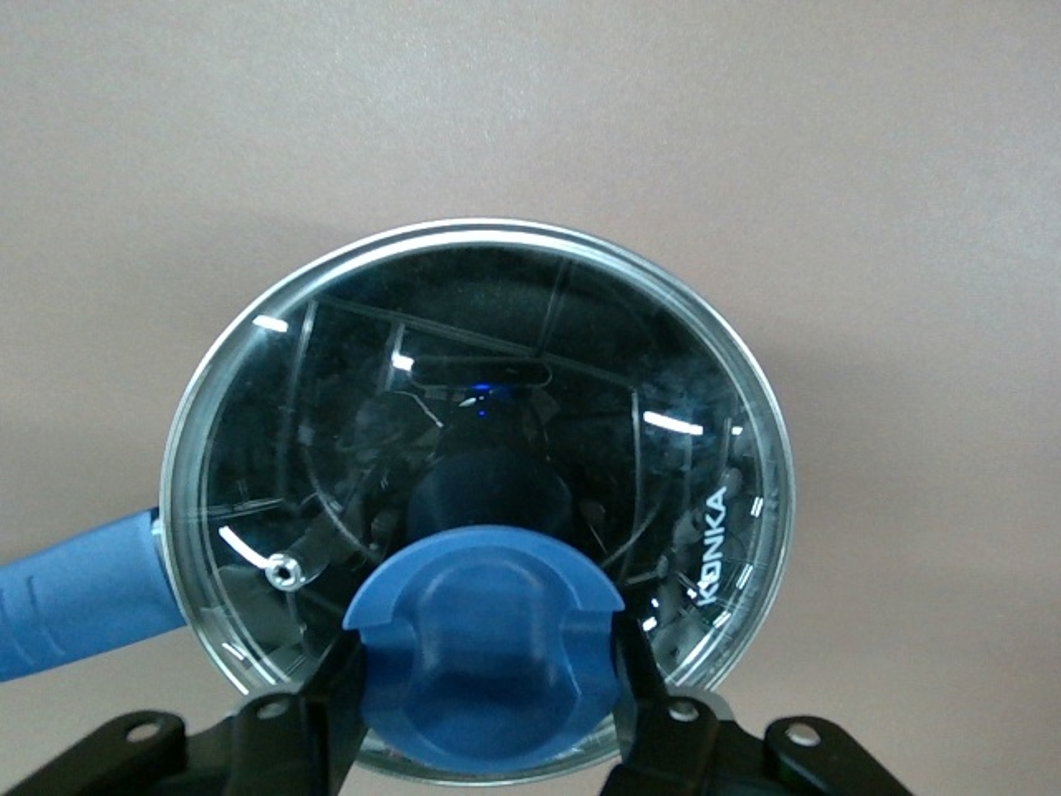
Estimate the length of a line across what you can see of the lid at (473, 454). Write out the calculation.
Real span ≈ 16.8 cm
Endpoints: (166, 457), (789, 452)
Span in the image = √((789 − 166)² + (457 − 452)²) = 623 px
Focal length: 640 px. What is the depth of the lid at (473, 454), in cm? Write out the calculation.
Depth = focal length × real span / span in the image = 640 × 16.8 / 623 = 17.3 cm
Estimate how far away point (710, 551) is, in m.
0.19
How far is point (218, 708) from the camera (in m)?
0.30
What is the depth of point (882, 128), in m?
0.24
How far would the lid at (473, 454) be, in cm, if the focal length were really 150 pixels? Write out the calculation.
Depth = focal length × real span / span in the image = 150 × 16.8 / 623 = 4.0 cm
